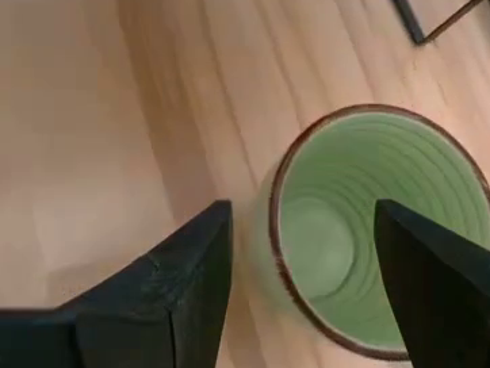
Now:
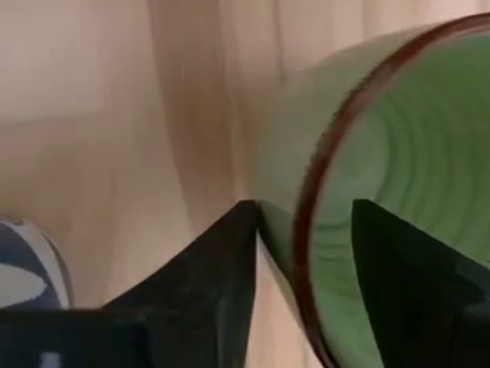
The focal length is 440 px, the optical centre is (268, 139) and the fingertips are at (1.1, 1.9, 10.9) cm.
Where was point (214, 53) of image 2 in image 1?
[210, 192]
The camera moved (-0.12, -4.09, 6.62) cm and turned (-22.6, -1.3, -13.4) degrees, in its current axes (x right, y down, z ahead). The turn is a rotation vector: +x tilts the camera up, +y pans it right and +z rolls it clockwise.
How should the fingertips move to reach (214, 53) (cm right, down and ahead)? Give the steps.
Match in image 1: (210, 192)
Lens distortion: small
Without the rotation = (210, 192) rotated by (22.6, 1.3, 13.4) degrees = (228, 2)
Disparity in y = 2 − 53 = -51 px
Pixels from centre = 2 − 139 = -137 px
Depth = (focal length × move down − pixels from centre × move ahead) / disparity = (440 × (-4.09) − (-137) × 6.62) / (-51) = (-1799.6 − (-906.94)) / (-51) = -892.66 / (-51) = 17.5 cm
Right of the camera = (x − centre x) × depth / focal length = (214 − 268) × 17.5 / 440 = -2.1 cm
Down from the camera = (y − centre y) × depth / focal length = (53 − 139) × 17.5 / 440 = -3.4 cm
From the fingertips = (right, down, depth) − fingertips = (-2.1, -3.4, 17.5) − (1.1, 1.9, 10.9) = (-3.2, -5.3, 6.6) cm
Between the fingers? no
